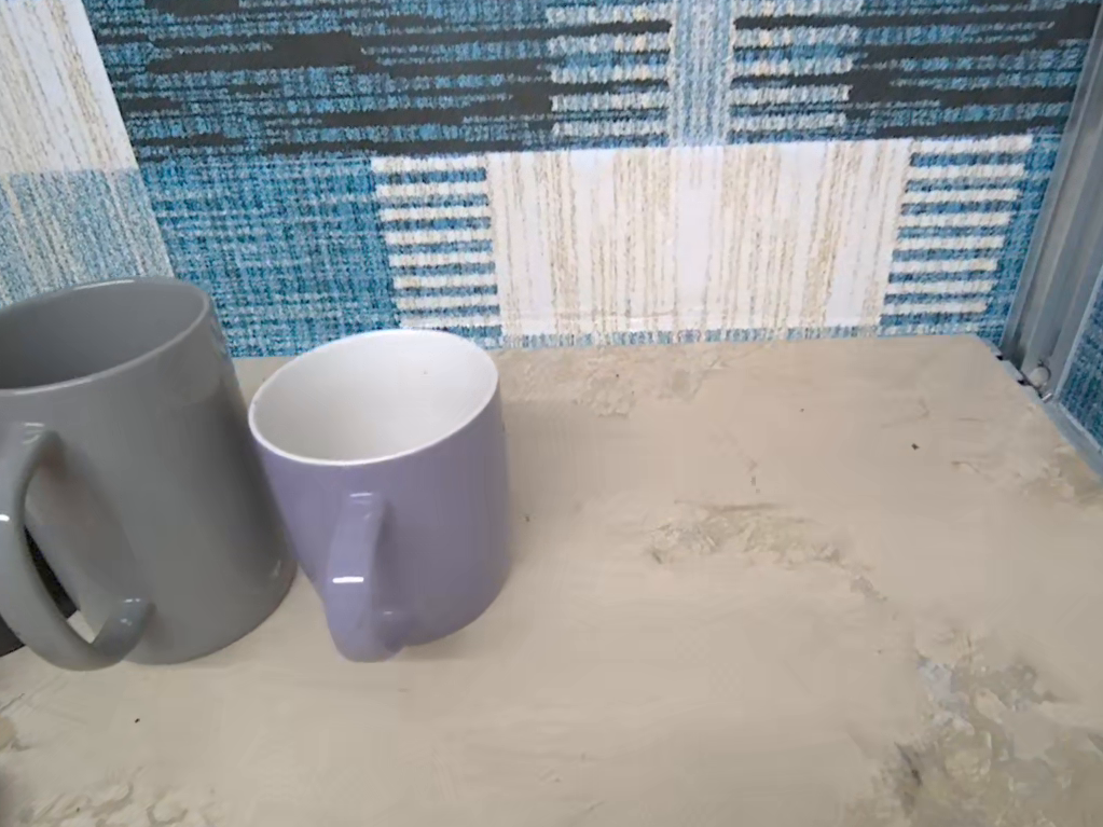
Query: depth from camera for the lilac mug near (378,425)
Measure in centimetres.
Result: Roughly 31.0 centimetres from the viewpoint.
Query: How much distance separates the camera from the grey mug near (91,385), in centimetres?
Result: Looks like 21.4 centimetres.
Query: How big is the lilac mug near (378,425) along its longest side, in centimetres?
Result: Probably 11.6 centimetres.
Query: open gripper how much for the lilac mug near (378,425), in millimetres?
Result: I'd put it at 77 millimetres.
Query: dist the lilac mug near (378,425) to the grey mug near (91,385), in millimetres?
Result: About 112 millimetres apart.
